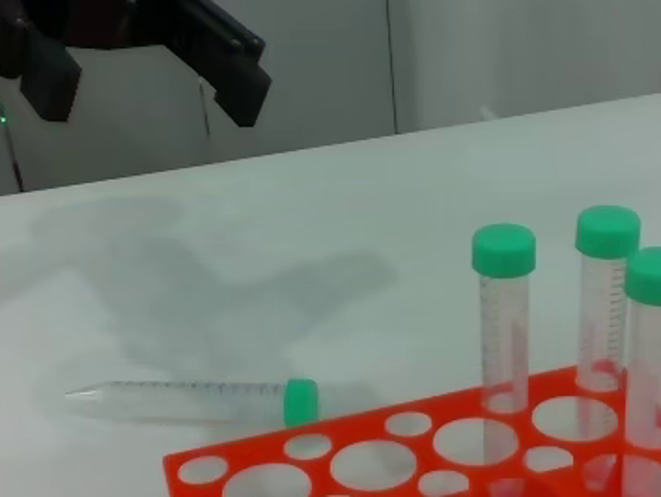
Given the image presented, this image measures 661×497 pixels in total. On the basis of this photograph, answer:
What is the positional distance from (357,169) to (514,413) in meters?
0.356

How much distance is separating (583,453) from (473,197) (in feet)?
1.038

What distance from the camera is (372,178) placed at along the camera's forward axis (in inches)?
26.61

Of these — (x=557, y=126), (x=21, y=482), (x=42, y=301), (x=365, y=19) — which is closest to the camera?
(x=21, y=482)

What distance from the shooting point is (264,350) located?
509 mm

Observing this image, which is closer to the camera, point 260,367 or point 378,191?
point 260,367

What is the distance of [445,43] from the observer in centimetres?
140.1

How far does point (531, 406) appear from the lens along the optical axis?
1.165 ft

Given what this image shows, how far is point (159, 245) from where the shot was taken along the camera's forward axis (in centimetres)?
61.5

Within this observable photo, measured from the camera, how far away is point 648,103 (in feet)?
2.479

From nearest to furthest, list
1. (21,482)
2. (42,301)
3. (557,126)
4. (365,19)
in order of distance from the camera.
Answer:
(21,482), (42,301), (557,126), (365,19)

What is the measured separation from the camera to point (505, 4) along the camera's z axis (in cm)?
117.9

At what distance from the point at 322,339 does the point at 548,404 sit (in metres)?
0.161

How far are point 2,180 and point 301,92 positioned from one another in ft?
1.474

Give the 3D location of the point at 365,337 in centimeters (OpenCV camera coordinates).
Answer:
(1.6, 4.0, 51.1)

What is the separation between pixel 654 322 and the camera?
0.317 meters

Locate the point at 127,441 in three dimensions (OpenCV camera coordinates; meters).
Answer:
(-0.081, 0.078, 0.456)

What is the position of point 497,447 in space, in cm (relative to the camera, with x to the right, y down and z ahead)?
(5.2, 6.2, 35.1)

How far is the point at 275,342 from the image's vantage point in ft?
1.688

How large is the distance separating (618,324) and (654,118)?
1.370 ft

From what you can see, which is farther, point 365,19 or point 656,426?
point 365,19

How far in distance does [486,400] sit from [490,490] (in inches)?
1.19

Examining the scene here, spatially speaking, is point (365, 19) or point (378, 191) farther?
point (365, 19)
